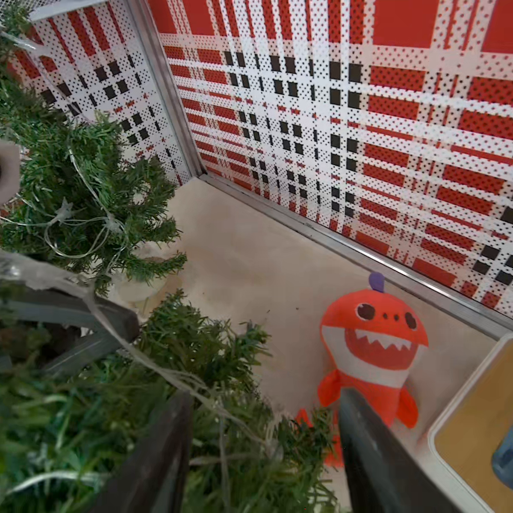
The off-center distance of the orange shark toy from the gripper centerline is 130 millimetres right.
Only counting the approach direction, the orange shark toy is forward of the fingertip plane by 200 millimetres.
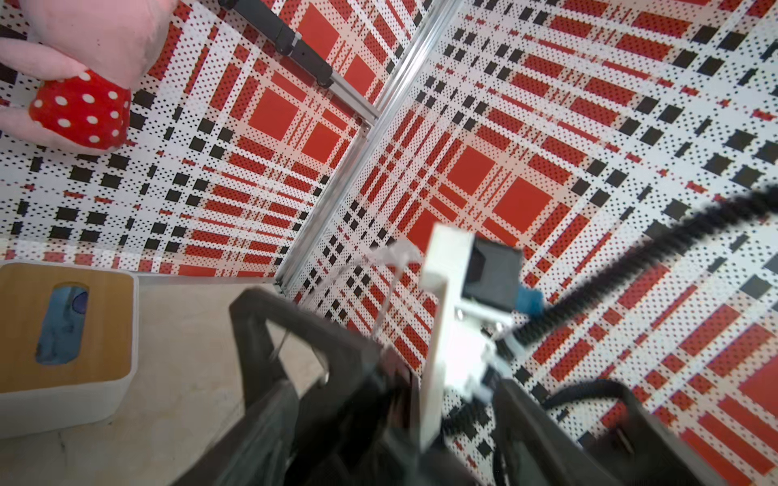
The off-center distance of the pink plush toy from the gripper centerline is 274 millimetres left.
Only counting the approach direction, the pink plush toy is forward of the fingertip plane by 247 millimetres.
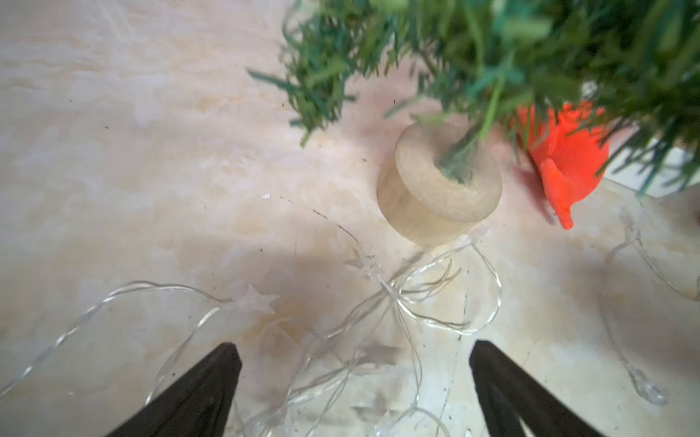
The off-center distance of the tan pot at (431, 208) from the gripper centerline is 57 millimetres right.
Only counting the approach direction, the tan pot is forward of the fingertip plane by 100 millimetres.
